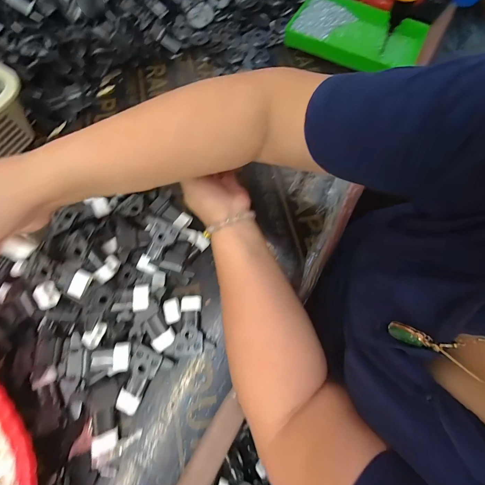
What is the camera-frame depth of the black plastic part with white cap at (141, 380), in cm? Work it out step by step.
Edge pixels: (155, 351), (120, 412)
Physical span across the line of sight ≈ 8.1 cm
Span in pixels = √((155 - 120)² + (412 - 351)²) = 70 px
Focal length ≈ 270 px
Distance = focal length × physical span / span in pixels = 270 × 8.1 / 70 = 31.2 cm
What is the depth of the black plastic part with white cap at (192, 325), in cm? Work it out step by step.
Edge pixels: (182, 296), (198, 354)
Physical span across the line of sight ≈ 7.6 cm
Span in pixels = √((198 - 182)² + (354 - 296)²) = 60 px
Distance = focal length × physical span / span in pixels = 270 × 7.6 / 60 = 34.2 cm
